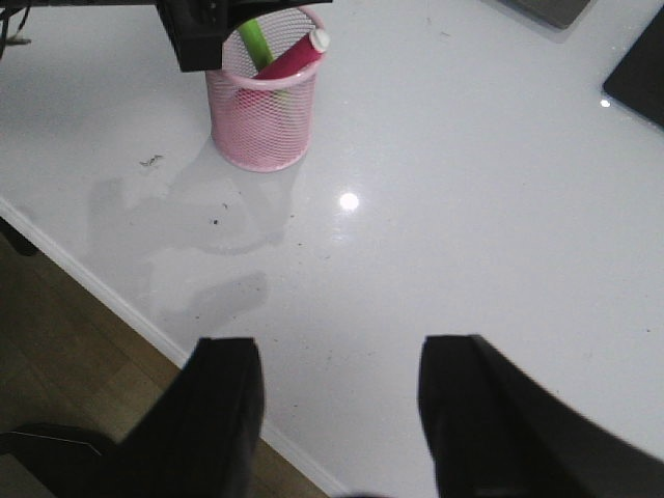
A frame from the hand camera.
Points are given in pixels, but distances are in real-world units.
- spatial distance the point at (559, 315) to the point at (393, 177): 16.5cm
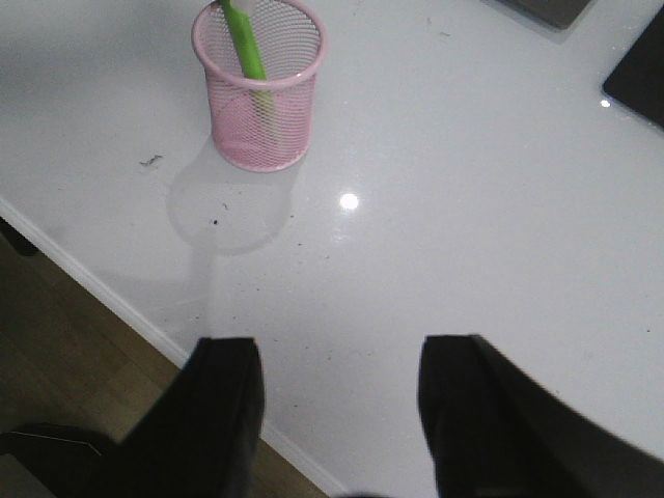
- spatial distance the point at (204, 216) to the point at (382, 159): 15.4cm
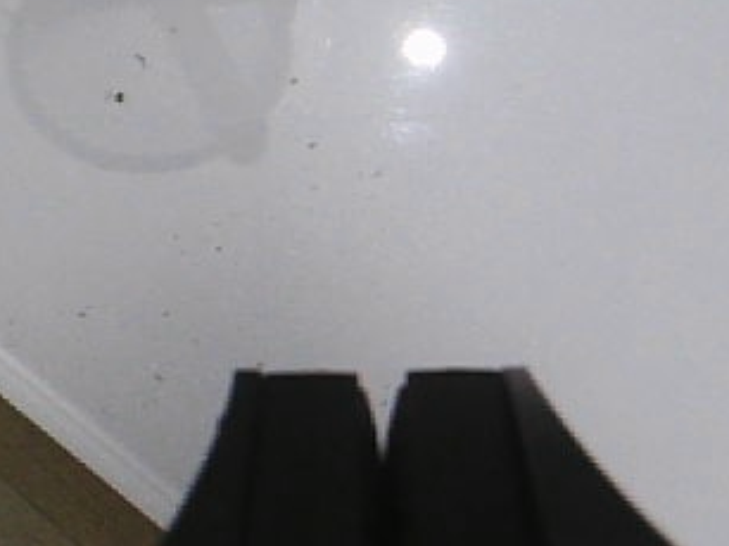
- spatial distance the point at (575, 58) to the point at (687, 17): 4.7cm
